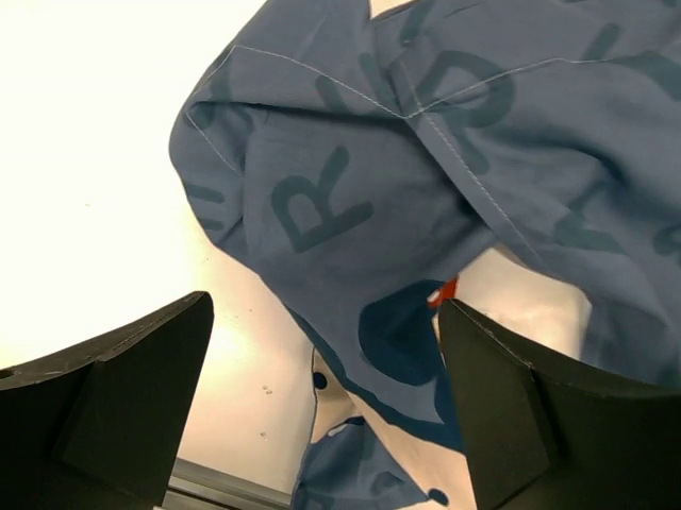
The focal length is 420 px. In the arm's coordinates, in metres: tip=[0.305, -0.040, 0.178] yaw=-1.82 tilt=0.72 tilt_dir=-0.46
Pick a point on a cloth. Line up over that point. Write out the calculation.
Cloth: pixel (355, 151)
Where the gripper would land: (302, 260)
Offset right in the picture: about 0.029 m
Offset up in the picture: about 0.059 m
Picture right, in the arm's axes = (cos(yaw), sin(yaw)) = (cos(-1.82), sin(-1.82)) = (-0.247, -0.969)
Picture up, in the arm's axes = (-sin(yaw), cos(yaw)) = (0.969, -0.247)
Move = offset right * picture right + offset up * picture up = 0.029 * (-0.247, -0.969) + 0.059 * (0.969, -0.247) = (0.050, -0.043) m
Target = tip + move = (0.305, -0.040) + (0.050, -0.043) = (0.355, -0.083) m
Distance to move = sqrt(0.050^2 + (-0.043)^2) = 0.066 m
Lined up to begin with (within 0.02 m)? 0.066 >= 0.02, so no
